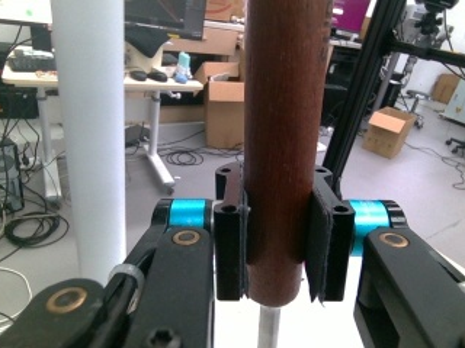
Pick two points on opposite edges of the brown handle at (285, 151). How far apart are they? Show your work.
Real size ≈ 1.9 cm
Opposite edges: (245, 149), (314, 154)
Apparent size = √((314 − 245)² + (154 − 149)²) = 69 px
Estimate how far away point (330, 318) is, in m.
0.468
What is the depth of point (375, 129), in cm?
287.3
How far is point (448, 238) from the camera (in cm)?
187.3
